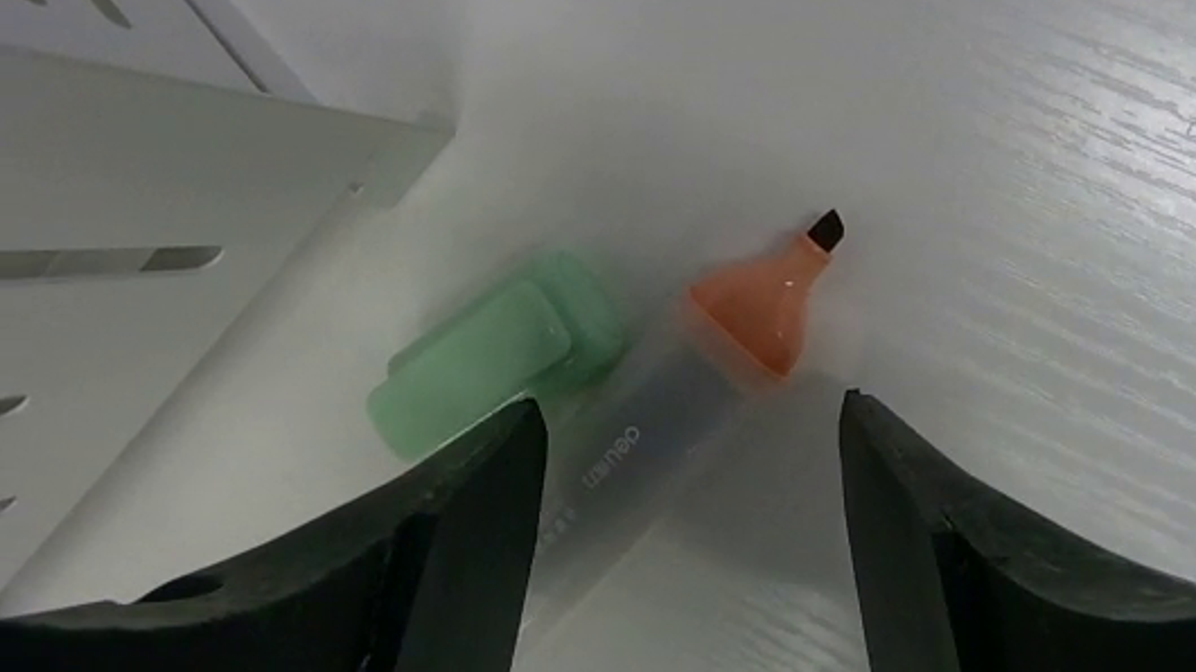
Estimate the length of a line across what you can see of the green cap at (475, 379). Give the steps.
Actual size ≈ 4.7 cm
Edges: (387, 441), (604, 291)
Apparent size = √((604 - 387)² + (441 - 291)²) = 264 px
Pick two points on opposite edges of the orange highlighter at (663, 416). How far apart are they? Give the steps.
Actual size ≈ 2.0 cm
Edges: (616, 372), (698, 449)
Apparent size = √((698 - 616)² + (449 - 372)²) = 112 px
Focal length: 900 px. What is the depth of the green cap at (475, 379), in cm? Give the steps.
Distance from the camera = focal length · actual size / apparent size = 900 · 4.7 / 264 = 16.0 cm
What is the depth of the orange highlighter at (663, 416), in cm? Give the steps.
Distance from the camera = focal length · actual size / apparent size = 900 · 2.0 / 112 = 16.1 cm
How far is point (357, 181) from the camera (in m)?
0.157
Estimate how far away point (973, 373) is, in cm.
15.1
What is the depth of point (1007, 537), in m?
0.086
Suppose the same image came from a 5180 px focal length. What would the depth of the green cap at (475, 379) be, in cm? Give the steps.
Distance from the camera = focal length · actual size / apparent size = 5180 · 4.7 / 264 = 92.2 cm
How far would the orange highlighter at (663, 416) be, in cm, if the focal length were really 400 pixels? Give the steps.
Distance from the camera = focal length · actual size / apparent size = 400 · 2.0 / 112 = 7.1 cm
